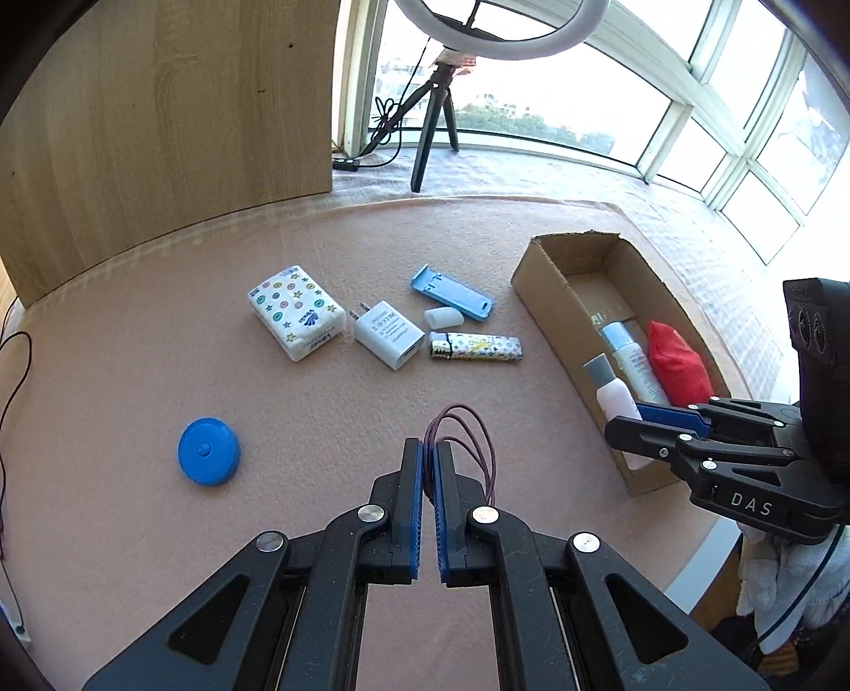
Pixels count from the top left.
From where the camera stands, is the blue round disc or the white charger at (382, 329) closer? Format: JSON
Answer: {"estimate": "blue round disc"}
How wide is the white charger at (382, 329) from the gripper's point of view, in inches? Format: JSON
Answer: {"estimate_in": 2.0}
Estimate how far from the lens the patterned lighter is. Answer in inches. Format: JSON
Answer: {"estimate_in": 10.5}
